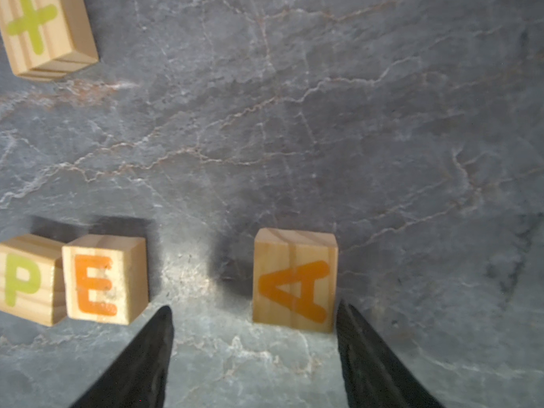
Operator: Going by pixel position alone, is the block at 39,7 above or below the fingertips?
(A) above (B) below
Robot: (A) above
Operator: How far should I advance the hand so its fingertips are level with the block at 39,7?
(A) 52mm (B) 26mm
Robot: (A) 52mm
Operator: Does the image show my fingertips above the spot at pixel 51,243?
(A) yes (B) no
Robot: (B) no
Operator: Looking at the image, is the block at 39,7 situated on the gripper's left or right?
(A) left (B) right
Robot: (A) left
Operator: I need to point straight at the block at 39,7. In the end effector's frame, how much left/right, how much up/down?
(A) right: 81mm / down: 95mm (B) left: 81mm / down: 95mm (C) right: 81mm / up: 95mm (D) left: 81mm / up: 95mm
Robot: (D) left: 81mm / up: 95mm
